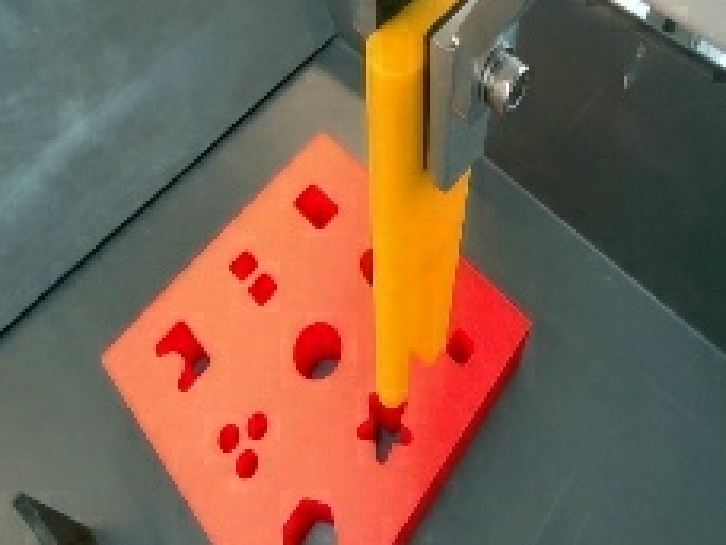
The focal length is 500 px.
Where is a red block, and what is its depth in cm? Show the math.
Location: (249, 377)
Edges: (182, 271), (427, 503)
Size in pixels = sqrt((427 - 182)**2 + (503 - 271)**2) = 337 px
Real size ~ 23.1 cm
Depth = focal length * real size / size in pixels = 500 * 23.1 / 337 = 34.3 cm
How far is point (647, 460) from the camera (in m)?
0.37
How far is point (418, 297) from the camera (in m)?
0.20
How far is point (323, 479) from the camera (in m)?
0.32
